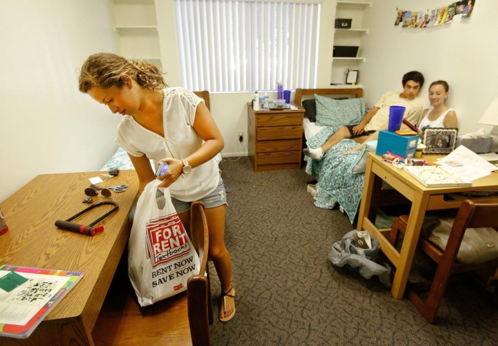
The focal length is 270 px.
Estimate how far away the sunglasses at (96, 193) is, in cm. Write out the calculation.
Endpoints: (84, 192), (111, 193)
Physical size ≈ 11.8 cm
Size in the image = √((111 − 84)² + (193 − 192)²) = 27 px
Distance from the camera = focal length × physical size ÷ size in the image = 270 × 11.8 ÷ 27 = 118.0 cm
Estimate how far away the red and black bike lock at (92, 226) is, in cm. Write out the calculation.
Endpoints: (58, 229), (116, 202)
Physical size ≈ 22.2 cm
Size in the image = √((116 − 58)² + (229 − 202)²) = 64 px
Distance from the camera = focal length × physical size ÷ size in the image = 270 × 22.2 ÷ 64 = 93.7 cm
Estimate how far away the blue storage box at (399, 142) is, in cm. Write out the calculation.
Endpoints: (376, 141), (416, 148)
Physical size ≈ 24.5 cm
Size in the image = √((416 − 376)² + (148 − 141)²) = 41 px
Distance from the camera = focal length × physical size ÷ size in the image = 270 × 24.5 ÷ 41 = 161.3 cm
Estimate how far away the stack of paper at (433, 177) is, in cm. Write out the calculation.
Endpoints: (403, 168), (471, 184)
Physical size ≈ 36.1 cm
Size in the image = √((471 − 403)² + (184 − 168)²) = 70 px
Distance from the camera = focal length × physical size ÷ size in the image = 270 × 36.1 ÷ 70 = 139.2 cm
